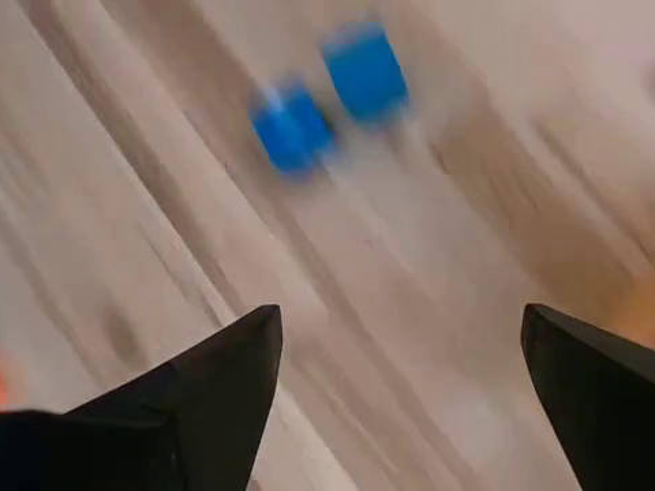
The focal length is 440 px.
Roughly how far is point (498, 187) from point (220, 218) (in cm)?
14.4

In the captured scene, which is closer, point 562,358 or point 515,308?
point 562,358

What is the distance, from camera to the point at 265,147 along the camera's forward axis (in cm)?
21.7

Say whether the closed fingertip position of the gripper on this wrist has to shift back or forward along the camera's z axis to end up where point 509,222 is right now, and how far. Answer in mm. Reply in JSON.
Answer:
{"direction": "forward", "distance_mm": 92}

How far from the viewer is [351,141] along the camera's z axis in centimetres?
22.4

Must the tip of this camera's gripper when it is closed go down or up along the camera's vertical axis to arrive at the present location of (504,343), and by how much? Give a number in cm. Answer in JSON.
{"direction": "down", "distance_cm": 2.6}

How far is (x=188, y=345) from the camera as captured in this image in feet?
0.81

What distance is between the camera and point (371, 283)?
0.22m

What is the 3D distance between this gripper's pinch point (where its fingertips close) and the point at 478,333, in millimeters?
109

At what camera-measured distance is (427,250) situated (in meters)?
0.21

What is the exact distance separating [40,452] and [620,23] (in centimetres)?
24.6

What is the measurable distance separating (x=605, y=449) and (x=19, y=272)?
31.5 cm

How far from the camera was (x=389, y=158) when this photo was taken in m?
0.22

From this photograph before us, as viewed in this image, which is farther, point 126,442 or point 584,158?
point 584,158

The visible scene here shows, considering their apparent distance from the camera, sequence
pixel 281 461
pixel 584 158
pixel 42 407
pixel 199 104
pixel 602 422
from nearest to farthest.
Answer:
1. pixel 602 422
2. pixel 584 158
3. pixel 281 461
4. pixel 199 104
5. pixel 42 407

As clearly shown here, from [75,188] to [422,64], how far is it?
0.689ft

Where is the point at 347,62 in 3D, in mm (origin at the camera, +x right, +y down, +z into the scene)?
(9, -81, 196)

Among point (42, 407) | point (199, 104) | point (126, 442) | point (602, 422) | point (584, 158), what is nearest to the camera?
point (126, 442)

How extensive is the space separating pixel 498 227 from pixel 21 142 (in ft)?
0.94

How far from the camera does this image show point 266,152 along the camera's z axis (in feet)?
0.78

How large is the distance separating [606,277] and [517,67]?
0.344 ft

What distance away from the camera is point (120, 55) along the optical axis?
268 mm

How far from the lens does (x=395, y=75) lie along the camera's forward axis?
0.19 metres

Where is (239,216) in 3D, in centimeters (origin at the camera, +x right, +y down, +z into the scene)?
(-4.6, -1.6, 24.0)

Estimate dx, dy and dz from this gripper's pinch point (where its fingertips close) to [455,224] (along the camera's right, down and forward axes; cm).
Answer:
(4.1, -2.9, 9.9)

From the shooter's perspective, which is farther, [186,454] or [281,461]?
[281,461]

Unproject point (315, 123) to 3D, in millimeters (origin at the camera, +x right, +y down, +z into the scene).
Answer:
(-5, -59, 217)
